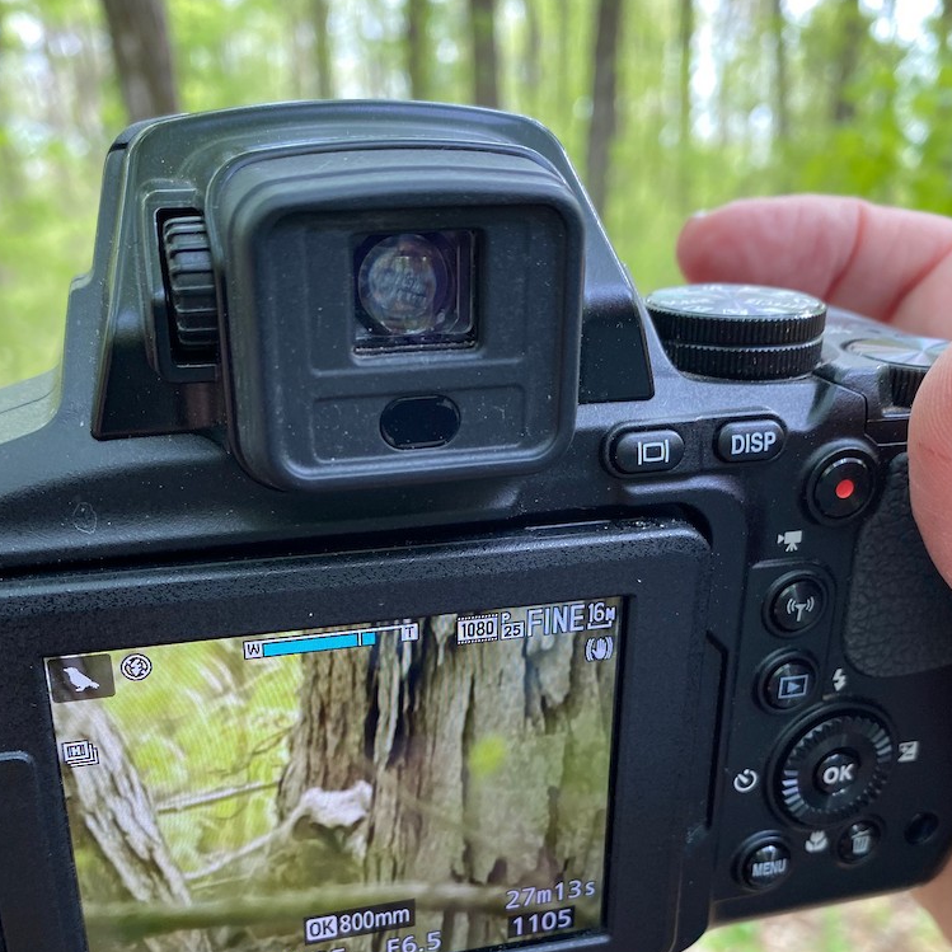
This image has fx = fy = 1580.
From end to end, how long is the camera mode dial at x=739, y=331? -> Around 2.1 centimeters.
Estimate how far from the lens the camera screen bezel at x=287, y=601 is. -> Around 17.0 centimeters.
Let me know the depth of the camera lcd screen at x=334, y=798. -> Around 18.5 centimeters.
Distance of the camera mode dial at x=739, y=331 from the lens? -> Around 18.9 centimeters.
